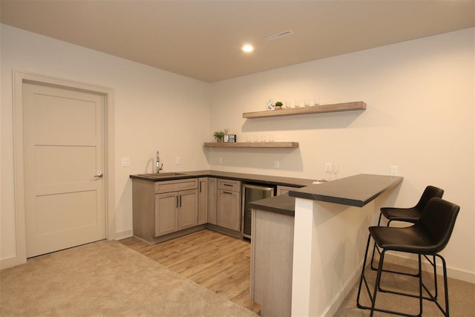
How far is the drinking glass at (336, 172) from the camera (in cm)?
349.2
